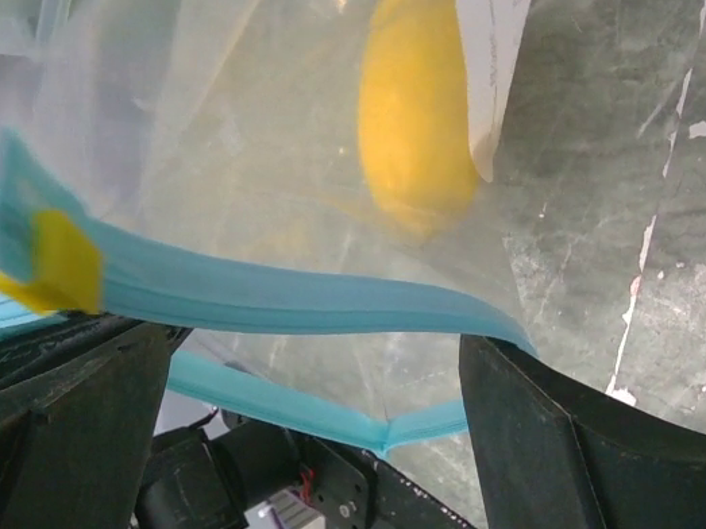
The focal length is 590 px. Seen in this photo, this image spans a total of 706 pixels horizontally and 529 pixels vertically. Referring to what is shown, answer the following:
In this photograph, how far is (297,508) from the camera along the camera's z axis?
51.5 cm

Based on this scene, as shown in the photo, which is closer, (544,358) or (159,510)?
(544,358)

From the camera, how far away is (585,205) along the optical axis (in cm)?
26.7

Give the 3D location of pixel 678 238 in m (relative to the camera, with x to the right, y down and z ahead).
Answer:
(0.132, -0.011, 0.241)

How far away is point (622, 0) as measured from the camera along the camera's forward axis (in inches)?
9.25

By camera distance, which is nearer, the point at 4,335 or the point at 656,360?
the point at 4,335

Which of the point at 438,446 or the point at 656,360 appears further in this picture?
the point at 438,446

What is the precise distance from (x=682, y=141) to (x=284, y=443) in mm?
357

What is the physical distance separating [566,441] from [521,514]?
2.6cm

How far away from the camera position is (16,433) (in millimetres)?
78

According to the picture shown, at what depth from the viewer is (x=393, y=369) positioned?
1.278ft

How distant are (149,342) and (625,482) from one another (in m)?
0.102

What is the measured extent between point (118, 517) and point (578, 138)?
0.233 meters

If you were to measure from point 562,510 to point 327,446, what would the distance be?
15.27 inches

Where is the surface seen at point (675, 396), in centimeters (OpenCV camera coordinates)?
(14.0, 5.7, 25.7)

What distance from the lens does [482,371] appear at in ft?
0.406

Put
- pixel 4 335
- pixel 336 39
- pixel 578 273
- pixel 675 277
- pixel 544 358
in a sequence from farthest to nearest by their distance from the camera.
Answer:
pixel 336 39 > pixel 544 358 > pixel 578 273 > pixel 675 277 > pixel 4 335

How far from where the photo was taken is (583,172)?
264mm

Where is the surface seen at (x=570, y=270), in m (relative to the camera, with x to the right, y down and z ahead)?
(0.102, 0.003, 0.279)

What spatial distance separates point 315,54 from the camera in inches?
14.26

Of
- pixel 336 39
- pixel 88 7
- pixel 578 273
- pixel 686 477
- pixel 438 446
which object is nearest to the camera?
pixel 686 477

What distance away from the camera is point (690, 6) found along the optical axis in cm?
21.9

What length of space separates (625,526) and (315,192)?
345 millimetres
